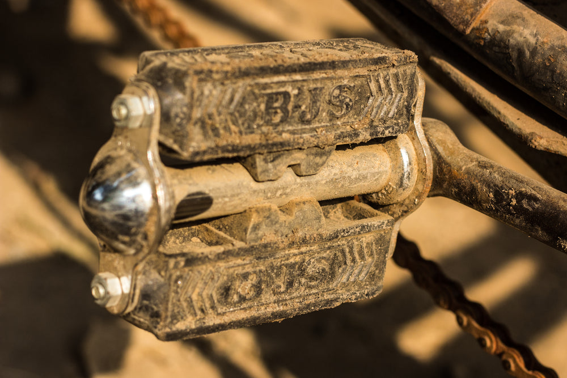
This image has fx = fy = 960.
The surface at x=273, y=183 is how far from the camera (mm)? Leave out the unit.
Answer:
321
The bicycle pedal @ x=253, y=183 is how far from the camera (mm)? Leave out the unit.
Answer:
316
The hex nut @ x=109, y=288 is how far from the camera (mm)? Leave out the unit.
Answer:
302
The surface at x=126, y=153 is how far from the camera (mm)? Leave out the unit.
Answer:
297
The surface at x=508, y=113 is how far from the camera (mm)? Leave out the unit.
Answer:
365
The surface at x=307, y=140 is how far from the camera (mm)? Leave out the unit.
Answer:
309
